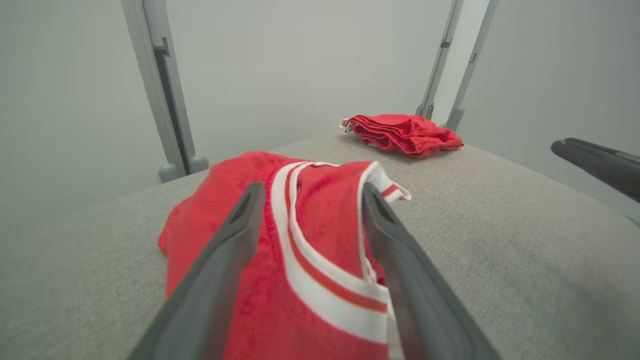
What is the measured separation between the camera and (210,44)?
492 millimetres

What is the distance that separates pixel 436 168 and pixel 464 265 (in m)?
0.176

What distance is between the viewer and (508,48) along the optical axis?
89.2cm

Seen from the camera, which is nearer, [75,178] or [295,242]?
[295,242]

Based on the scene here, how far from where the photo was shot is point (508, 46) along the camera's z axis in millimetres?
888

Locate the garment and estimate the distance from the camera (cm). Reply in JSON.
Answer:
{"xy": [320, 220], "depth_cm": 12.0}

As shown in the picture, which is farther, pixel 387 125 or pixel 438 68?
pixel 438 68

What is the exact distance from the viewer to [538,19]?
791 mm

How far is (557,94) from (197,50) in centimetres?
110.9

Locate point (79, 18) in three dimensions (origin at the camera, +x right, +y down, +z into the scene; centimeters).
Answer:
(-37.7, -24.2, 35.7)

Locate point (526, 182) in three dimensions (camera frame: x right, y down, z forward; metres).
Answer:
(0.311, 0.014, 0.361)

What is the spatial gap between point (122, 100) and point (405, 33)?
858 millimetres

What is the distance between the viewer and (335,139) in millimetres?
426

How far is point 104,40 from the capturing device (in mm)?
389

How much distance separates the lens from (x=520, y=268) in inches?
9.07

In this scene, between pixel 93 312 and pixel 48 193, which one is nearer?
pixel 93 312

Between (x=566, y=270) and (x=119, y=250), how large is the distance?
419mm

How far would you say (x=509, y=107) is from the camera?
0.940 m
